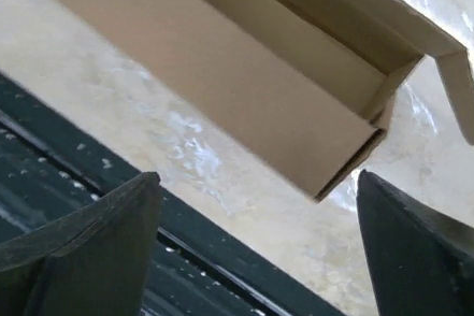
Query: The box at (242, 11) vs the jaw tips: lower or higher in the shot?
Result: The box at (242, 11) is higher in the shot.
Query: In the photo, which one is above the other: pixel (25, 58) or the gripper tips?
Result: In the photo, pixel (25, 58) is above the gripper tips.
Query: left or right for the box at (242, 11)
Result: Left, judging by the image.
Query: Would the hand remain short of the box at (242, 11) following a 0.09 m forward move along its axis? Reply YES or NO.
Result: YES
